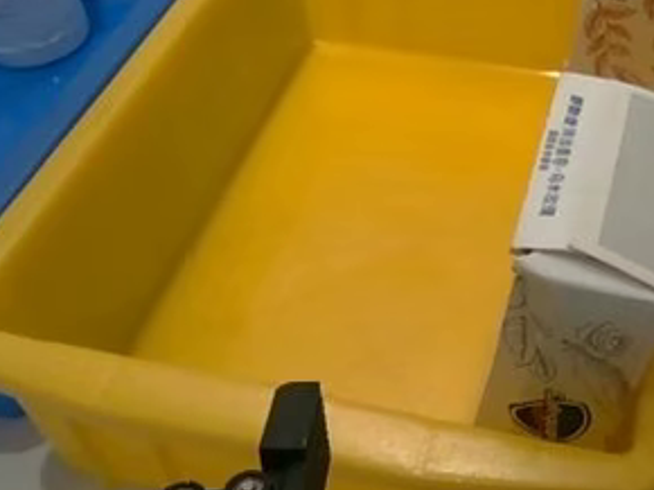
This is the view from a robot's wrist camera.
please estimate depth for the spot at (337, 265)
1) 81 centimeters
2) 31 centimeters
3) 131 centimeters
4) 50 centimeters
2
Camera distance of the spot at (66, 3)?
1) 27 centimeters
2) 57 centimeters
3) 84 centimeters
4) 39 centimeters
4
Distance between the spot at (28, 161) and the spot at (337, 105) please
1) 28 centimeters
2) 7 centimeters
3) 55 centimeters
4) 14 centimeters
4
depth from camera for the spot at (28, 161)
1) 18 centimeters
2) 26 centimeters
2
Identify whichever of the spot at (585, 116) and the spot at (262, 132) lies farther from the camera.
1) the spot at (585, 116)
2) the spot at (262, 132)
2
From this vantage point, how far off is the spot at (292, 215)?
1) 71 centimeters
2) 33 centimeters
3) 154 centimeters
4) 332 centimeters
2
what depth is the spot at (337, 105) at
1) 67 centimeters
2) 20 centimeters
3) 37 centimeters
3
